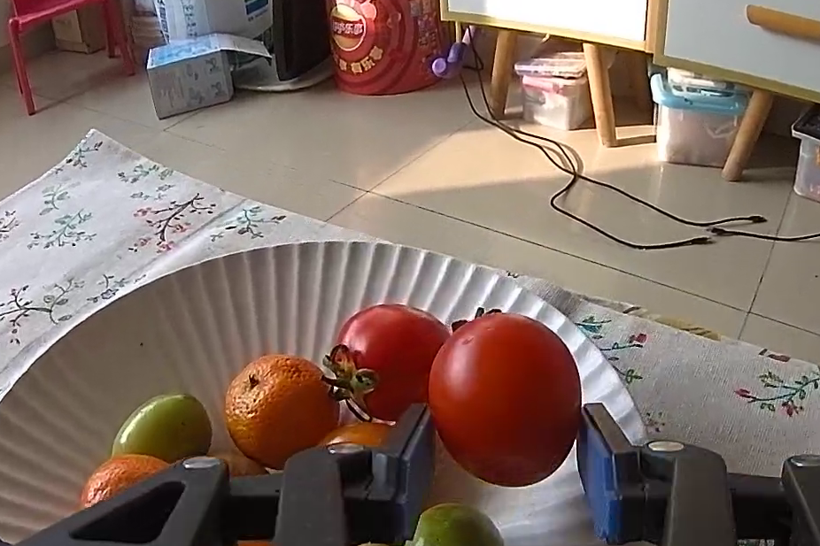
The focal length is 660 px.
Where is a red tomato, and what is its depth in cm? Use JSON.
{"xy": [506, 393], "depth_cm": 12.7}
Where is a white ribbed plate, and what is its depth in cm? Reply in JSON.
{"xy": [187, 329], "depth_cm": 21.7}
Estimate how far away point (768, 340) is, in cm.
72.9
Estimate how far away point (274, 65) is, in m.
1.319
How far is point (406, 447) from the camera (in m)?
0.111
